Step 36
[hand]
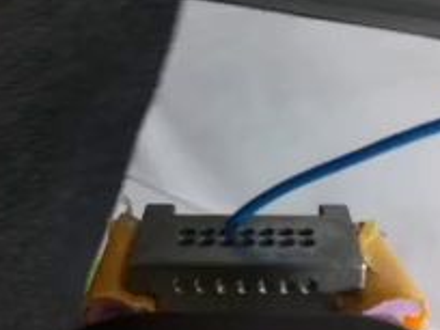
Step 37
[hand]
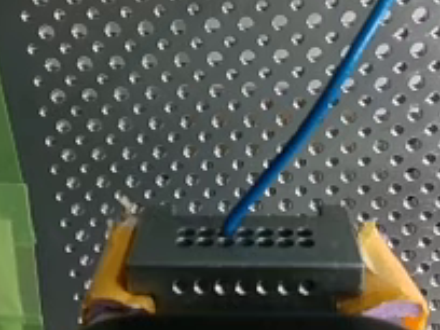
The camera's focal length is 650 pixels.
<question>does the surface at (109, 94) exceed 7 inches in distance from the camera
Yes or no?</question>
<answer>yes</answer>
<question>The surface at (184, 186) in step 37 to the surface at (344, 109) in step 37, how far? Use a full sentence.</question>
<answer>Measured point to point, the surface at (184, 186) in step 37 and the surface at (344, 109) in step 37 are 4.5 inches apart.</answer>
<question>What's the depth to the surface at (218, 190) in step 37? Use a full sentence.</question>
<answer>Seen from the camera, the surface at (218, 190) in step 37 lies at a depth of 16.7 inches.</answer>
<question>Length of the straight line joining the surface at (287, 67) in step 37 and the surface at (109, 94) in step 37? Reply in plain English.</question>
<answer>Straight-line distance, the surface at (287, 67) in step 37 to the surface at (109, 94) in step 37: 4.4 inches.</answer>
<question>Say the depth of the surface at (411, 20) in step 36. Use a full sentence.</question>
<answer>The distance from the camera to the surface at (411, 20) in step 36 is 15.8 inches.</answer>
